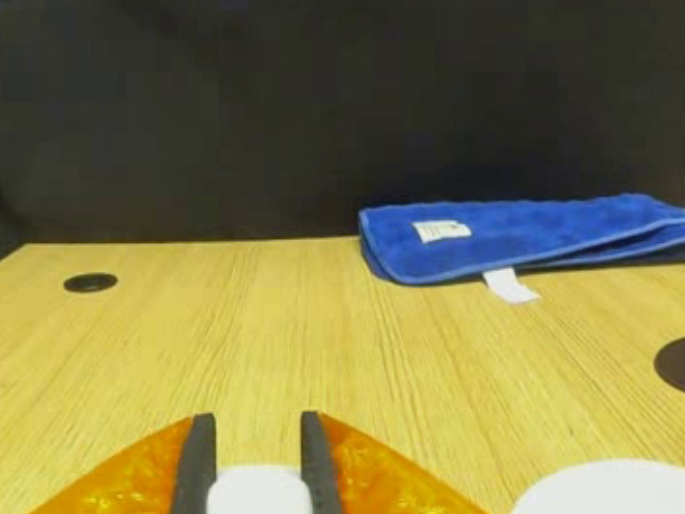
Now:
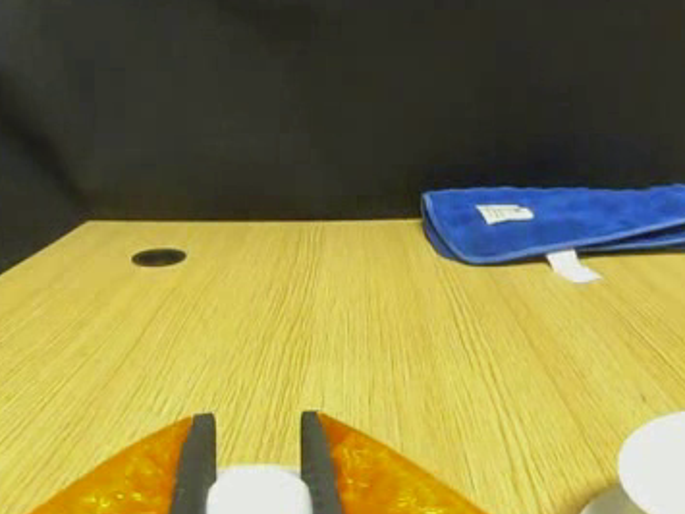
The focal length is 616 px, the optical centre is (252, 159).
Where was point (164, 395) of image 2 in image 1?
[78, 428]
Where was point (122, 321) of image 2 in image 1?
[47, 350]
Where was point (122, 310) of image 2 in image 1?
[48, 337]
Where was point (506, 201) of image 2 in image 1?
[444, 218]
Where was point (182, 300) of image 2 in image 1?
[109, 327]
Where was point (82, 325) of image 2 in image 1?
[5, 354]
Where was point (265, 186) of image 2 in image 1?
[198, 206]
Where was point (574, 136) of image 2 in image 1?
[513, 148]
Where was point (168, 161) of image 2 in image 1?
[100, 182]
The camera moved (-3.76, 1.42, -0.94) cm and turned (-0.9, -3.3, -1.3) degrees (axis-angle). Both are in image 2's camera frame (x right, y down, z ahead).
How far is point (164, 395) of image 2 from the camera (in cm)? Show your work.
In image 1: (78, 428)
Lens distortion: too large to triangulate
Estimated depth ≈ 35.1 cm
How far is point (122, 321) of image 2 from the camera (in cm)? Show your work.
In image 1: (47, 350)
Lens distortion: too large to triangulate
Estimated depth ≈ 46.8 cm
